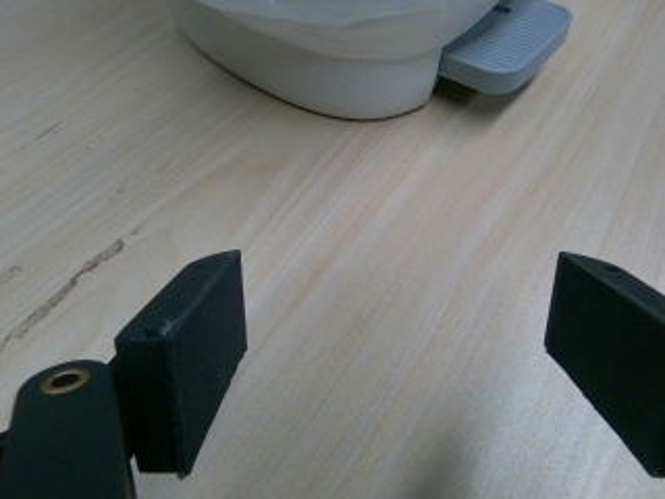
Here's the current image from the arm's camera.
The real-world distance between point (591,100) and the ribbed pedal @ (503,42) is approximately 5.7 cm.
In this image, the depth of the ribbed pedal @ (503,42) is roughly 20.2 cm.
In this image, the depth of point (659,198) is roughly 18.0 cm.
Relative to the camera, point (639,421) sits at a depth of 7.1 cm.
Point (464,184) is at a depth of 19.0 cm.
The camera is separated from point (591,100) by 21.8 cm.
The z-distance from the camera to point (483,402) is 13.8 cm.
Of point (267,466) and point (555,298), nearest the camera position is point (555,298).
